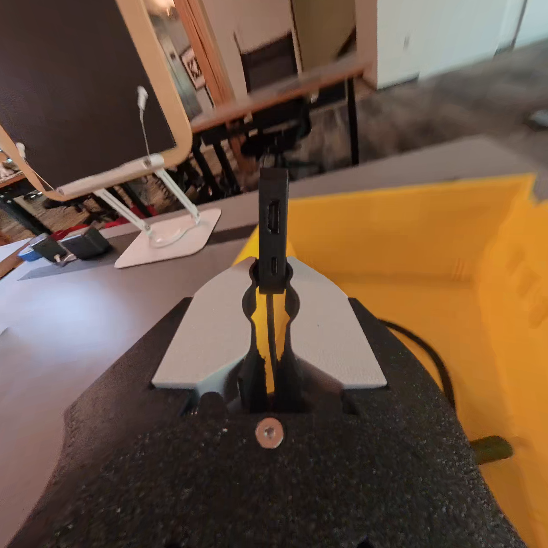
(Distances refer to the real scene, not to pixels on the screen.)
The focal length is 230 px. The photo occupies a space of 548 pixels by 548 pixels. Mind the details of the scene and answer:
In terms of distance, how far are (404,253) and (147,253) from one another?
47.9 centimetres

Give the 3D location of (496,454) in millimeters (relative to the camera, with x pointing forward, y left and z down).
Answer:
(138, -134, 109)

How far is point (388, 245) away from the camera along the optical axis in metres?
0.242

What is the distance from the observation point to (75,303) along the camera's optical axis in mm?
442

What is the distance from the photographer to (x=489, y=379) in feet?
0.567

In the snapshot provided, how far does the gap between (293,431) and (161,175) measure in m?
0.465

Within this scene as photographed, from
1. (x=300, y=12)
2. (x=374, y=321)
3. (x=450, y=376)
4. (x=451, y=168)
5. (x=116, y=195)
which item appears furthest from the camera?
(x=300, y=12)

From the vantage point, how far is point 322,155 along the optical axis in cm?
249.4

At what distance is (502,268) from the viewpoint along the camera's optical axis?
0.603ft

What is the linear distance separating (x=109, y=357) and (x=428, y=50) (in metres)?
4.941

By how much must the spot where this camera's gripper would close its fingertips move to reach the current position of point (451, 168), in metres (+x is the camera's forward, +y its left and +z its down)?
(0.238, -0.297, -0.167)

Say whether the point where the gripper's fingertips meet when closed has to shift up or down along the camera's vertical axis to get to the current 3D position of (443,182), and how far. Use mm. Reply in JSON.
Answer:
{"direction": "up", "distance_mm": 136}

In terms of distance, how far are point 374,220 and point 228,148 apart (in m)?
4.496

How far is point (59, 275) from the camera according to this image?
0.559 m

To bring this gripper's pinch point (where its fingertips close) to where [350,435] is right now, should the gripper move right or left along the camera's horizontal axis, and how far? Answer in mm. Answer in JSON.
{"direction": "right", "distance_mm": 18}

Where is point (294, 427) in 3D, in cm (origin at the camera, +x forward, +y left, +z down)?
(5.1, -0.4, 3.4)

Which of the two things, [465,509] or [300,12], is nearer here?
[465,509]

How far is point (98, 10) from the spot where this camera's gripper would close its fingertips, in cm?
41.3

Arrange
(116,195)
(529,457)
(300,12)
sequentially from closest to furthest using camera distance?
1. (529,457)
2. (116,195)
3. (300,12)

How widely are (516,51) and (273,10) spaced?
4.153 meters

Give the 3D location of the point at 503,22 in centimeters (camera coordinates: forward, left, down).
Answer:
(293.3, -293.0, -321.0)

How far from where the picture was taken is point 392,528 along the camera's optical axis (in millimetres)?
38

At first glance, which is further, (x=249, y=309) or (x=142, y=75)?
(x=142, y=75)

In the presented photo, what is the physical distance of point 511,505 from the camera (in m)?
0.131

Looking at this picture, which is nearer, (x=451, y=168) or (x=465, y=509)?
(x=465, y=509)

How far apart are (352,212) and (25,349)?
0.554 metres

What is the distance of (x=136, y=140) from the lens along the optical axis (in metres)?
0.354
